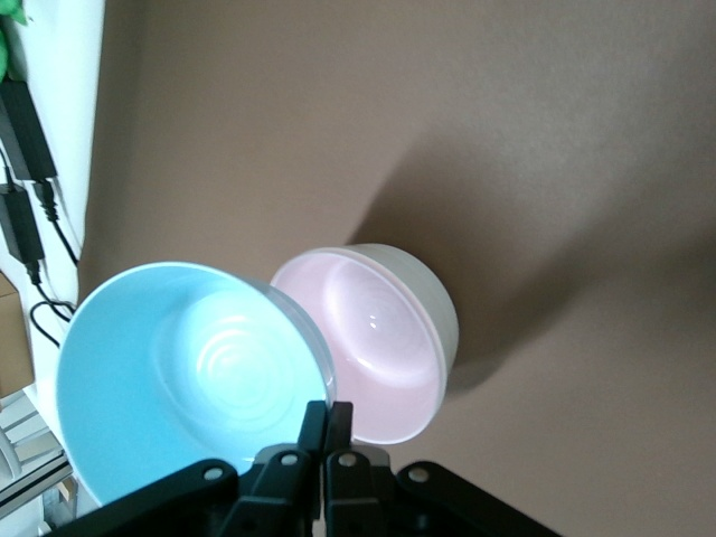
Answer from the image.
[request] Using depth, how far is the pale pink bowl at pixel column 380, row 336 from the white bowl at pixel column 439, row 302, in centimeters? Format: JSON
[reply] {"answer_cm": 6.5}
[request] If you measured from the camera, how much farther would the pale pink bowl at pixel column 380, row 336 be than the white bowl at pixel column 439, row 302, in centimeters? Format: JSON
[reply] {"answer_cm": 5.3}
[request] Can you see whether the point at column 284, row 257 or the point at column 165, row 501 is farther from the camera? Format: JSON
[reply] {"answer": "point at column 284, row 257"}
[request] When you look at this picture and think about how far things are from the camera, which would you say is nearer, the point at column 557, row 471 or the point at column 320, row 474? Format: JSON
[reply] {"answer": "point at column 320, row 474"}
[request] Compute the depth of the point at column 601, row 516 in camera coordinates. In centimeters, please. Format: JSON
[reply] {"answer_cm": 24.3}
